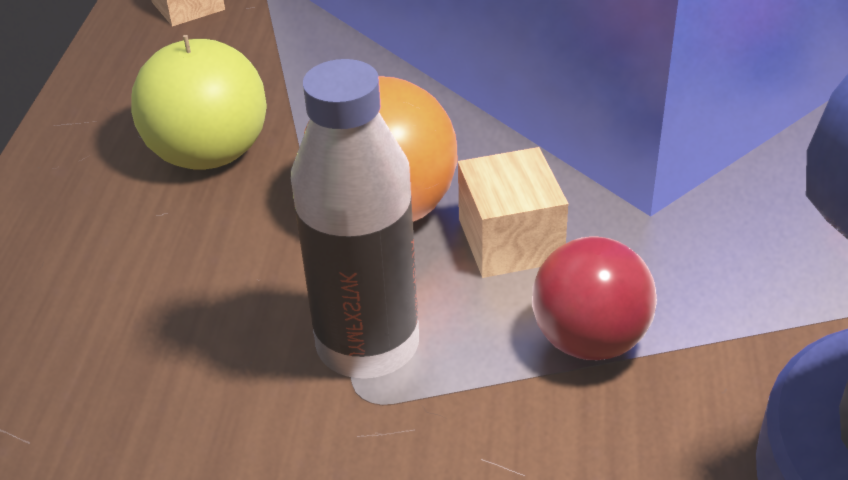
Which is at a greater distance from the camera, the bottle at (355, 224) or the block at (511, 210)? -> The block is more distant.
Length of the straight line joining the block at (511, 210) and the bottle at (355, 224)? -> About 4.5 in.
does the camera sit more than 10 in from the ball at (594, 298)
(yes/no) -> Yes
Guess how far the spot at pixel (0, 75) is from the lens. -> Somewhere near 89.0 in.
How much distance separates the camera from the spot at pixel (786, 44)? -> Estimated at 23.8 in.
If I'm looking through this camera, how far away is the spot at pixel (508, 236)? -> Maybe 21.9 in.
